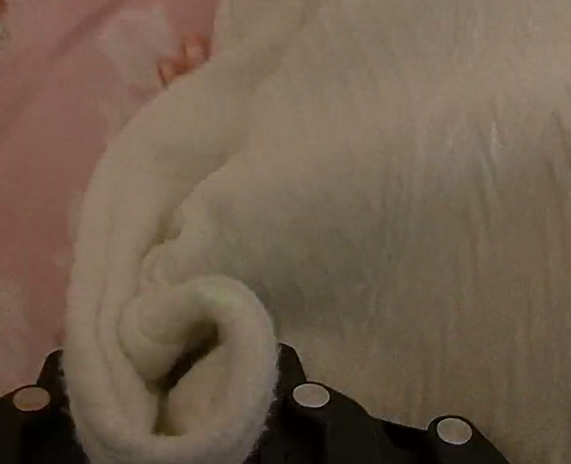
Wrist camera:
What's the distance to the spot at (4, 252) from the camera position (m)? The spot at (4, 252) sits about 0.235 metres away.
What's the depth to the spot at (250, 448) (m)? It's 0.076 metres away.
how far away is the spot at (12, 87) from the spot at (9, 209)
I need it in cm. Somewhere around 8.7 centimetres.
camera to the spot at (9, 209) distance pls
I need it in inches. About 9.5 inches.
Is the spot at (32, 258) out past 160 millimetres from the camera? Yes.
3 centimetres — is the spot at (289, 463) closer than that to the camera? No.
